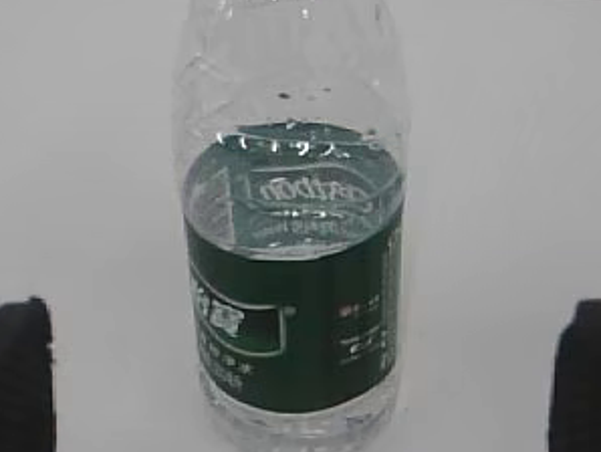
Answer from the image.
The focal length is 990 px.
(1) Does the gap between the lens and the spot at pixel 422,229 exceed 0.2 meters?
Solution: yes
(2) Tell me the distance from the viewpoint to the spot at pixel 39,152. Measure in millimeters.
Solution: 415 millimeters or so.
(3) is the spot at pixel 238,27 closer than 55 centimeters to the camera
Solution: yes
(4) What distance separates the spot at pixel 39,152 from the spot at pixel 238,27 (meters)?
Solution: Around 0.216 meters.
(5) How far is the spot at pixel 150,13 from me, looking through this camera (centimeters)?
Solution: Approximately 51.1 centimeters.
